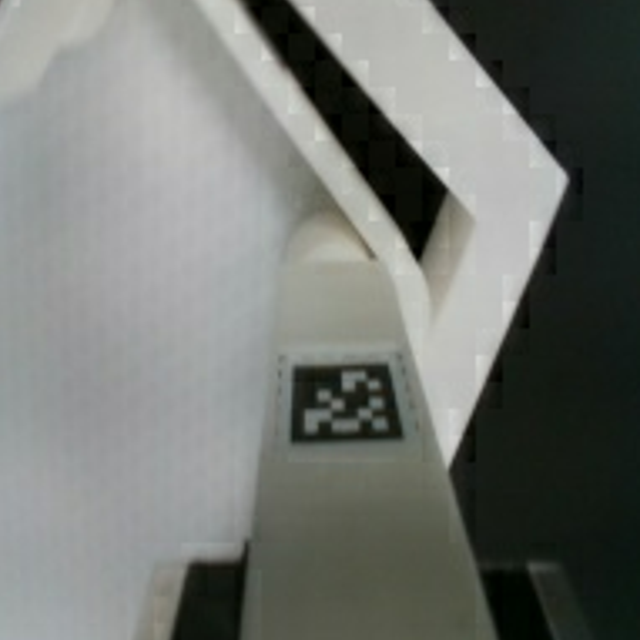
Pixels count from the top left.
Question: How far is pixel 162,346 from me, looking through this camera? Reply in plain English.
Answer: In camera coordinates, pixel 162,346 has a depth of 193 millimeters.

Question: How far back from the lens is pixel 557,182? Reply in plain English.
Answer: From where the picture was taken, pixel 557,182 is about 161 millimeters away.

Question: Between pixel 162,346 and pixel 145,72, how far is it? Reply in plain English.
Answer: Between pixel 145,72 and pixel 162,346, the distance is 54 millimeters.

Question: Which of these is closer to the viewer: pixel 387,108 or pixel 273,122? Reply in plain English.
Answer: Of pixel 387,108 and pixel 273,122, the shallower in depth is pixel 387,108.

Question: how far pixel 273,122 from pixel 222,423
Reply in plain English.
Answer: Going straight from pixel 273,122 to pixel 222,423 covers 66 millimeters.

